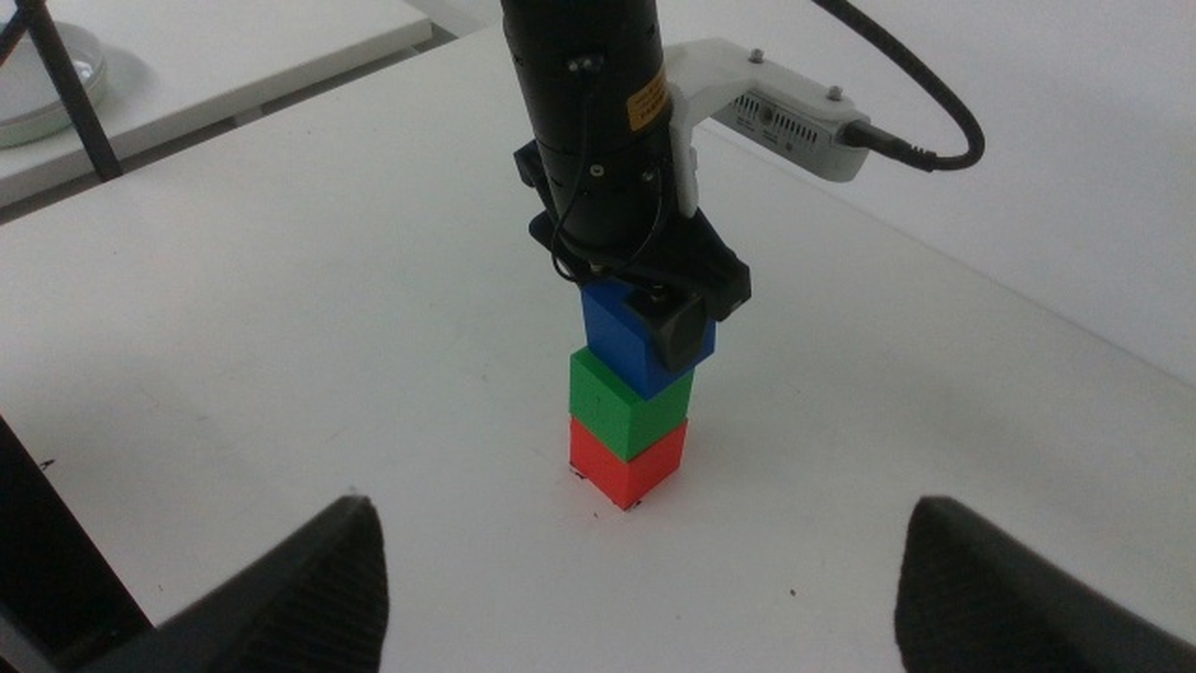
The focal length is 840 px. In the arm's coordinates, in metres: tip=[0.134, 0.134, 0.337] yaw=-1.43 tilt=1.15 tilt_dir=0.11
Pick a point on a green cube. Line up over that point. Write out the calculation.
Green cube: at (628, 421)
Going straight down, the gripper lands: below the image
Offset right in the image ≈ 0.025 m
Offset up in the image ≈ 0.227 m
Image right, in the arm's axes = (cos(yaw), sin(yaw)) = (cos(-1.43), sin(-1.43)) = (0.140, -0.990)
Image up, in the arm's axes = (-sin(yaw), cos(yaw)) = (0.990, 0.140)
Move = offset right * image right + offset up * image up = 0.025 * (0.140, -0.990) + 0.227 * (0.990, 0.140) = (0.228, 0.007) m
New position = tip + move = (0.134, 0.134) + (0.228, 0.007) = (0.362, 0.141) m
Length of the move = sqrt(0.228^2 + 0.007^2) = 0.228 m
Lined up to begin with (within 0.02 m)? 0.228 >= 0.02, so no
